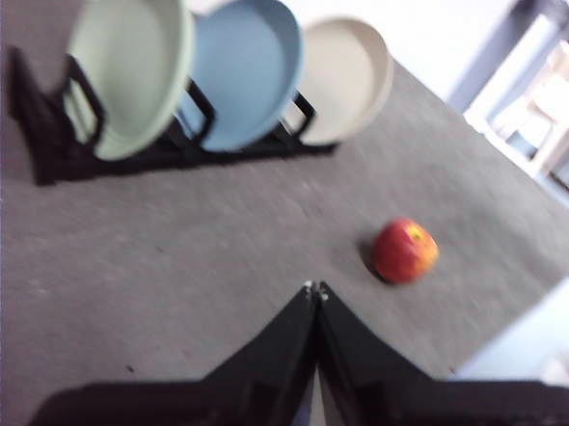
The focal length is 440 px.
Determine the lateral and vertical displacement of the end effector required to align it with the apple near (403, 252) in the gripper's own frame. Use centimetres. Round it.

right by 10; down by 14

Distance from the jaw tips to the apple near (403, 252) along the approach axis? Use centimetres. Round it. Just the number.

33

